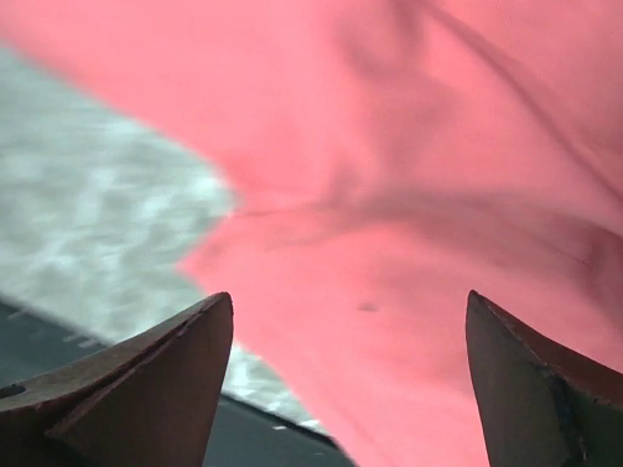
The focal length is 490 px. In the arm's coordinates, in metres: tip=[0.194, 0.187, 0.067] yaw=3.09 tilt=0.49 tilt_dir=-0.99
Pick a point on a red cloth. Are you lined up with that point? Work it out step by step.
Red cloth: pixel (432, 123)
Where the gripper would land: (397, 224)
Error right in the image ~ 0.012 m
Error up in the image ~ 0.042 m
Image right, in the arm's axes = (cos(yaw), sin(yaw)) = (cos(3.09), sin(3.09)) = (-0.999, 0.052)
Image up, in the arm's axes = (-sin(yaw), cos(yaw)) = (-0.052, -0.999)
Move = error right * image right + error up * image up = 0.012 * (-0.999, 0.052) + 0.042 * (-0.052, -0.999) = (-0.014, -0.041) m
Target = tip + move = (0.194, 0.187) + (-0.014, -0.041) = (0.180, 0.146) m
Distance to move = sqrt((-0.014)**2 + (-0.041)**2) = 0.043 m
Lined up (within 0.02 m)? 0.043 >= 0.02, so no
